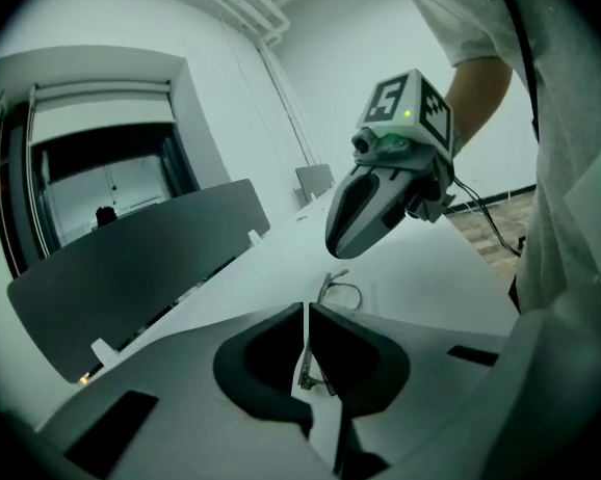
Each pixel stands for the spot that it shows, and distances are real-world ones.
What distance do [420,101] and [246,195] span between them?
0.619 metres

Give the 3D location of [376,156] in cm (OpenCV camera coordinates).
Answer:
(8.1, -8.9, 14.3)

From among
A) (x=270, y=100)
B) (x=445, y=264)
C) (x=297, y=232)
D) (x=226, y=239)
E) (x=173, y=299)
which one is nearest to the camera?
(x=445, y=264)

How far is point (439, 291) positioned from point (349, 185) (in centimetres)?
16.4

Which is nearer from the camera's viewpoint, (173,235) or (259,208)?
(173,235)

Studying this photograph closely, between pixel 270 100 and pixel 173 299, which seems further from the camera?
pixel 270 100

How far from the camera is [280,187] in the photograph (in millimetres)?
995

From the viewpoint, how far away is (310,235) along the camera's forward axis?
0.481 metres

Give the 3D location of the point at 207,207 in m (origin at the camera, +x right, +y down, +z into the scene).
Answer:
(-0.299, -0.101, 0.456)

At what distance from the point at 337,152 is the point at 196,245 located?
1.712 metres

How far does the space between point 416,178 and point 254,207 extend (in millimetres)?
604

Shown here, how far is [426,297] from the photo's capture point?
0.472 feet

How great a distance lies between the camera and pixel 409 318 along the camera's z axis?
135 millimetres

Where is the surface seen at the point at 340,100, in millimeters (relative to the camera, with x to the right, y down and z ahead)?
(428, -1512, 1302)

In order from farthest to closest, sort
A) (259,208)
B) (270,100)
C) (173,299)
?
(270,100) → (259,208) → (173,299)

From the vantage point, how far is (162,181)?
73.5cm

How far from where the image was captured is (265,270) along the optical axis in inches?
14.66

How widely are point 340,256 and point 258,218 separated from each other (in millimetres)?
552

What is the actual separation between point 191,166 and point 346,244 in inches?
36.65

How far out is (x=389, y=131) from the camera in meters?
0.117

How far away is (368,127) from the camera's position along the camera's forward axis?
0.434ft

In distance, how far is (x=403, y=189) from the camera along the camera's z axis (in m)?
0.113

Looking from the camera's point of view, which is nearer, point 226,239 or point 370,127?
point 370,127
